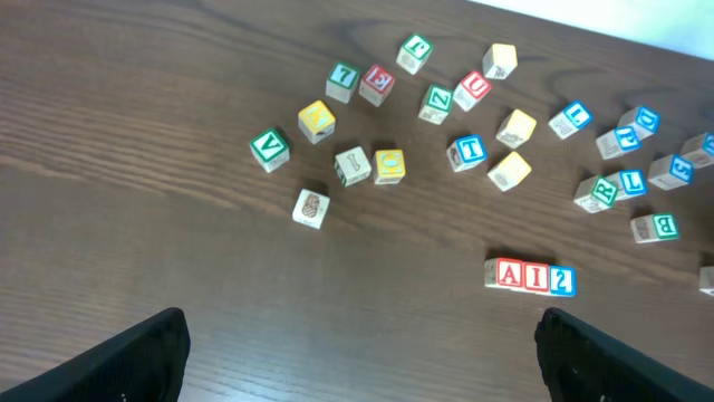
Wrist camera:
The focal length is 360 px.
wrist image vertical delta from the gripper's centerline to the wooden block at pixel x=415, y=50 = Up by 4 cm.
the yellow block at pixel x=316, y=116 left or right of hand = Left.
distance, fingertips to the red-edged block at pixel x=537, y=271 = 35 cm.
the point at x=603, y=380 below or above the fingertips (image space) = Below.
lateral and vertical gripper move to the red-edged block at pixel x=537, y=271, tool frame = Right by 19 cm, down by 17 cm.
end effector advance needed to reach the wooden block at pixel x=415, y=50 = 40 cm.
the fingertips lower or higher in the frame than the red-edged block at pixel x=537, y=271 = Lower.
